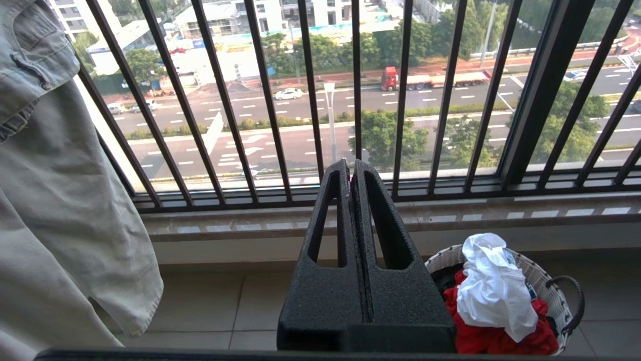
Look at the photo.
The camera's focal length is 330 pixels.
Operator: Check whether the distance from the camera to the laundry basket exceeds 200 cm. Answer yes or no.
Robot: No
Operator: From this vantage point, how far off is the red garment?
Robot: 75.7 cm or so.
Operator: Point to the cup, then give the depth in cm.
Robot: I don't see any cup in this image.
